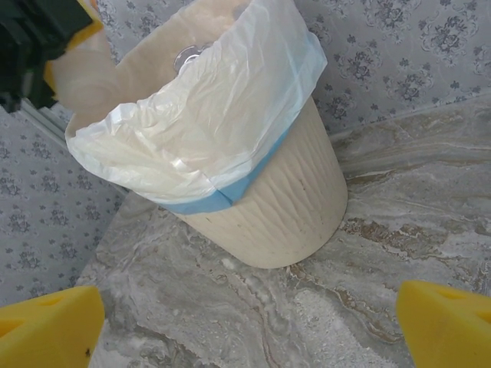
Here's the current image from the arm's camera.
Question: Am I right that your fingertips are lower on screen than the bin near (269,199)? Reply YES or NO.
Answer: YES

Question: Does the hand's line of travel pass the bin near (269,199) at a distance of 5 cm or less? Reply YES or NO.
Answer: NO

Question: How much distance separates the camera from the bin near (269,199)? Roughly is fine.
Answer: Around 31 cm

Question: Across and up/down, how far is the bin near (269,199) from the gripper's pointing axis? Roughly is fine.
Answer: Right: 2 cm, down: 7 cm

